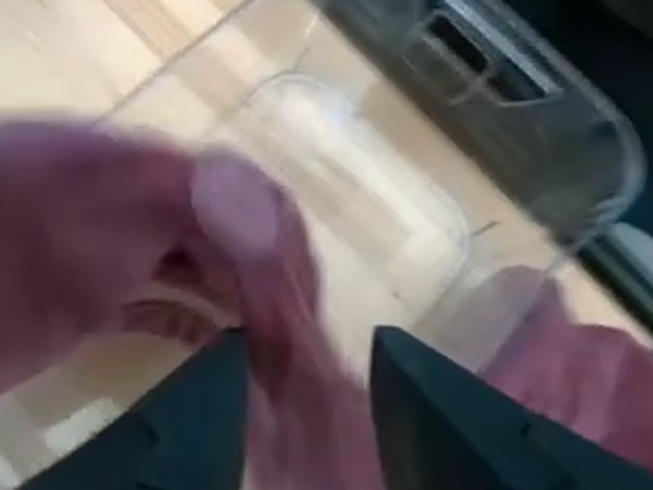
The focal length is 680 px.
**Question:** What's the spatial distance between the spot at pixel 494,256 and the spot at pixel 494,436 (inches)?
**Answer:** Approx. 12.3 inches.

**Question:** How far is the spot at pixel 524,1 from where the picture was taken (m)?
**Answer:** Approx. 0.694 meters.

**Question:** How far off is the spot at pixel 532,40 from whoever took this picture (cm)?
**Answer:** Approx. 28.4 centimeters.

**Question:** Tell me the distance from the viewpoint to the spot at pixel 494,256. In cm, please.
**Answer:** Approx. 37.5 centimeters.

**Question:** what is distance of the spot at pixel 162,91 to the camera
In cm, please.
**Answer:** Approx. 34.4 centimeters.

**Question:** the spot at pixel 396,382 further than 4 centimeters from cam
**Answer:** Yes.

